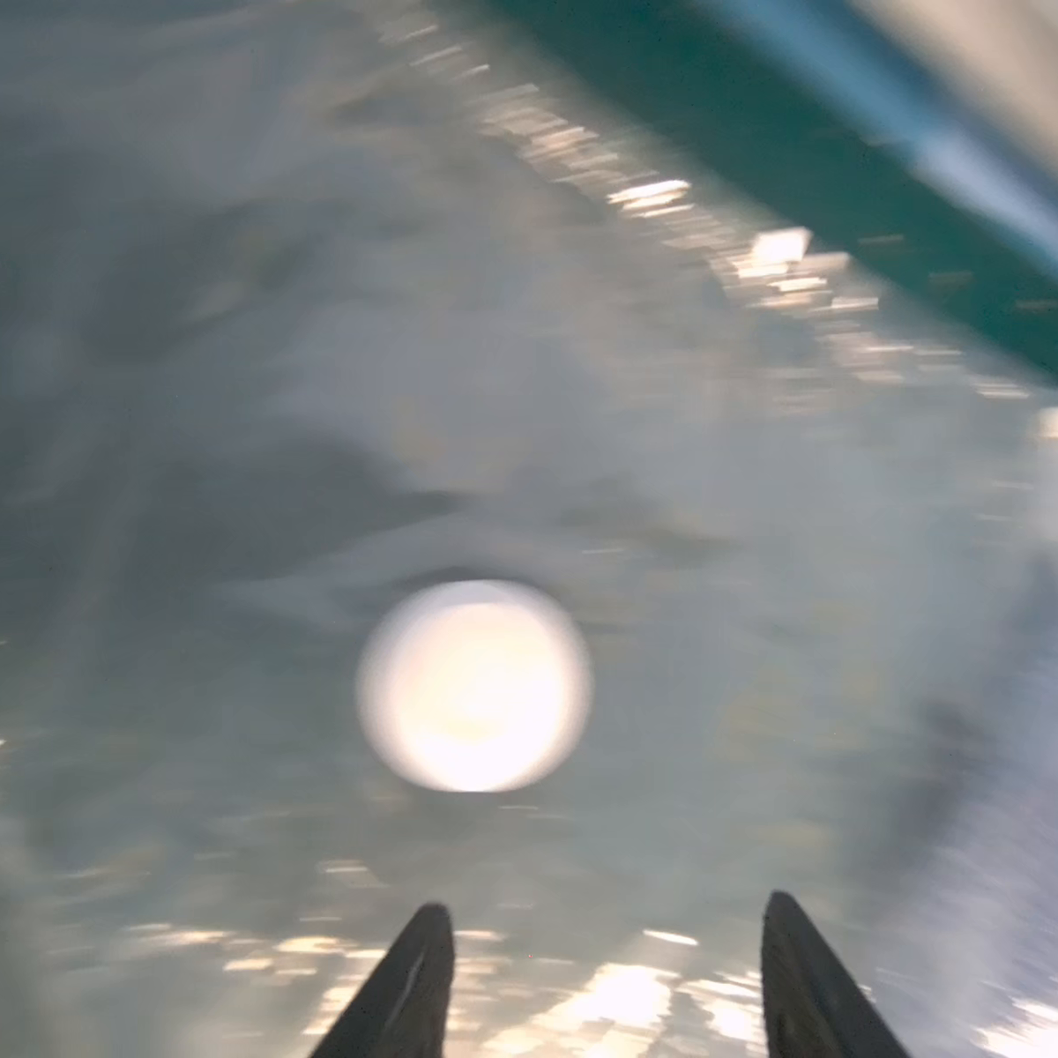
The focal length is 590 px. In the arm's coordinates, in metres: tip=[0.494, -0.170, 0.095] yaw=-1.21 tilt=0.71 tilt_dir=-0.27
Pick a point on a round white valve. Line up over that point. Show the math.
Round white valve: at (474, 686)
Going straight down, the gripper lands at: (491, 757)
Offset right in the picture ≈ -0.005 m
Offset up in the picture ≈ 0.018 m
Picture right, in the arm's axes = (cos(yaw), sin(yaw)) = (cos(-1.21), sin(-1.21)) = (0.353, -0.936)
Picture up, in the arm's axes = (-sin(yaw), cos(yaw)) = (0.936, 0.353)
Move = offset right × picture right + offset up × picture up = -0.005 × (0.353, -0.936) + 0.018 × (0.936, 0.353) = (0.015, 0.011) m
New position = tip + move = (0.494, -0.170) + (0.015, 0.011) = (0.509, -0.159) m
Length of the move = √(0.015² + 0.011²) = 0.019 m
Already lined up (within 0.02 m)? 0.019 < 0.02, so yes
